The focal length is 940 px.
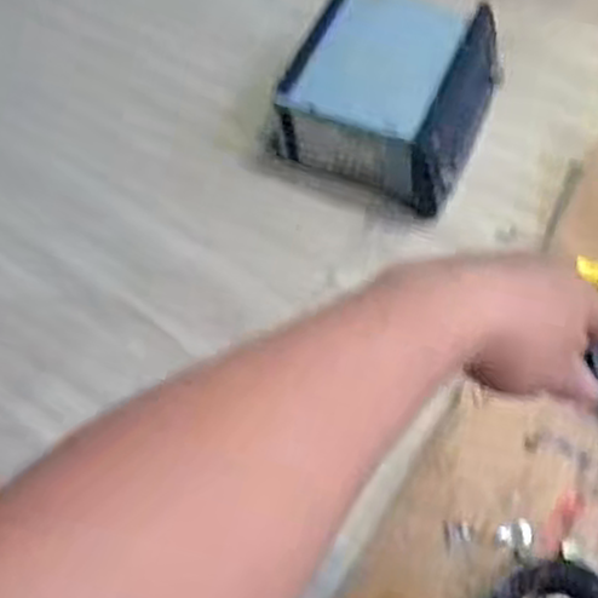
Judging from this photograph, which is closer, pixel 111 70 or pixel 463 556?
pixel 463 556

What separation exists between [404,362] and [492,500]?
1.689 ft

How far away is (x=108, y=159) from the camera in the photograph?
3.493ft

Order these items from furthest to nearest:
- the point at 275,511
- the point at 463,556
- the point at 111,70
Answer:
1. the point at 111,70
2. the point at 463,556
3. the point at 275,511

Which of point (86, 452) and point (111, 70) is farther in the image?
point (111, 70)

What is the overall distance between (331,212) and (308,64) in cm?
15.6

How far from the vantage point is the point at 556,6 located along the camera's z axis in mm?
1096

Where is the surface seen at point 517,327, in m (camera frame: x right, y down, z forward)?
(0.092, 0.012, 0.391)

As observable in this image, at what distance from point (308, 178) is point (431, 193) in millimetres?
148

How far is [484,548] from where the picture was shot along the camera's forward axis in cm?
81.4

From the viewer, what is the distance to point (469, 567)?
809 millimetres

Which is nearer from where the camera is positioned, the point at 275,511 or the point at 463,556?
the point at 275,511

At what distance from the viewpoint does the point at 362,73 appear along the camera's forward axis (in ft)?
3.151

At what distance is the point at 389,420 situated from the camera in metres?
0.359

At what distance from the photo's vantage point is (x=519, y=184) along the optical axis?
39.62 inches

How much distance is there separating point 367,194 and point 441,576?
40.7cm

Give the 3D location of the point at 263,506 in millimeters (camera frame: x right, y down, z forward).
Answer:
(-10, 65, 306)

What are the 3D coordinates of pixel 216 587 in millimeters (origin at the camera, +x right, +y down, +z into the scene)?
(-23, 85, 293)

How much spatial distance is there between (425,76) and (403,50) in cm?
4.5

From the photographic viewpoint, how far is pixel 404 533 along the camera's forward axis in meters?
0.827

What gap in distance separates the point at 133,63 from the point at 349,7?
24.8 cm

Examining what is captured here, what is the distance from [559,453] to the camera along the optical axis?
33.26 inches

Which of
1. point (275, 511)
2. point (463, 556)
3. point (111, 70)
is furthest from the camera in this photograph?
point (111, 70)
